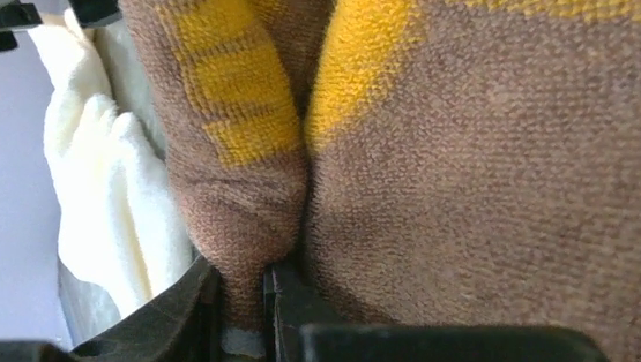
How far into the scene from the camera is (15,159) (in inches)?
23.41

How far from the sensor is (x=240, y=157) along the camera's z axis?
0.115 metres

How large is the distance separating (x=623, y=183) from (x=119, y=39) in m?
0.334

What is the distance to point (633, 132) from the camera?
0.256ft

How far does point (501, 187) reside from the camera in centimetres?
9.1

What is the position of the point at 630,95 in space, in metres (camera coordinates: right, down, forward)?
(0.046, -0.013, 0.079)

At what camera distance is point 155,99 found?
116 mm

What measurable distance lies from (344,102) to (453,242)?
0.038 meters

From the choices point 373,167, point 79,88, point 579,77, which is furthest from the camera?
point 79,88

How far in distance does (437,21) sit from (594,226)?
0.045 m

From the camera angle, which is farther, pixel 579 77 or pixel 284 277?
pixel 284 277

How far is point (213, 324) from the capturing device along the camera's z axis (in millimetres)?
103

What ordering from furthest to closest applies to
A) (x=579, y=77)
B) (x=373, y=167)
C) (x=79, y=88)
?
1. (x=79, y=88)
2. (x=373, y=167)
3. (x=579, y=77)

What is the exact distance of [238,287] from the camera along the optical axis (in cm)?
12.1

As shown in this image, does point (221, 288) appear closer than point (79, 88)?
Yes

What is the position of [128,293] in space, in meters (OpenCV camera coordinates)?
(-0.106, 0.062, 0.265)

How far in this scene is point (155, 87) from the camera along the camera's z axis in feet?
0.367

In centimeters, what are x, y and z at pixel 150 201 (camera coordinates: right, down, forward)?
(-8.4, 1.0, 24.1)

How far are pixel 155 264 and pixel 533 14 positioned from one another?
8.16 inches

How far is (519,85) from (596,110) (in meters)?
0.012

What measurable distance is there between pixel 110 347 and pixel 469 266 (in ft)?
0.210

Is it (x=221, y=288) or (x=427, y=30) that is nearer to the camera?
(x=427, y=30)

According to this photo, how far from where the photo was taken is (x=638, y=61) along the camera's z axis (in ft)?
0.258
